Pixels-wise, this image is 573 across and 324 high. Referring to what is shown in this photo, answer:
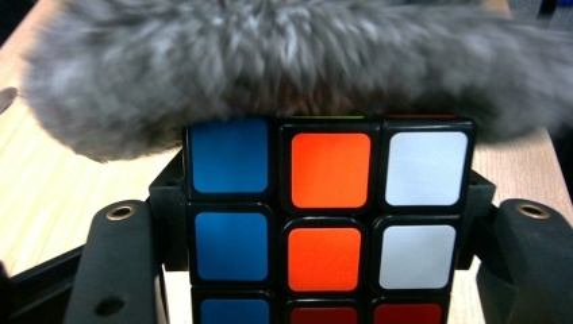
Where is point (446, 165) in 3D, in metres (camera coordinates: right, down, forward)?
(0.034, 0.001, 0.063)

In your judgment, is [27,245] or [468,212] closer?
[468,212]

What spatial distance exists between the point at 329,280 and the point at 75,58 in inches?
3.05

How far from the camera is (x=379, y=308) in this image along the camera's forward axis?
71 mm

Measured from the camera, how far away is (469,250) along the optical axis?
2.92 inches

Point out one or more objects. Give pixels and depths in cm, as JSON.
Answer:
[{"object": "colour-tiled puzzle cube", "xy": [327, 223], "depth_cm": 6.6}]

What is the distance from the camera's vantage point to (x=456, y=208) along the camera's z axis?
6.5 cm

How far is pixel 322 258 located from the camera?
2.70 inches

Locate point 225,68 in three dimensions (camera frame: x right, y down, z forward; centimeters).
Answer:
(-1.4, -2.1, 6.5)

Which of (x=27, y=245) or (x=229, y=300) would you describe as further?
(x=27, y=245)

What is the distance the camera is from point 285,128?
61 millimetres

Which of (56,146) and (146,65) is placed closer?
(146,65)

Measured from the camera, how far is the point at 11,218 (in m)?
0.246

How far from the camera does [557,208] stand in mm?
146

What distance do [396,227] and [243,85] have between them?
4.7cm

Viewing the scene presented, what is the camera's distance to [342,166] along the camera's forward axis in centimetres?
6.3

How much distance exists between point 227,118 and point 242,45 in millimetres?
17
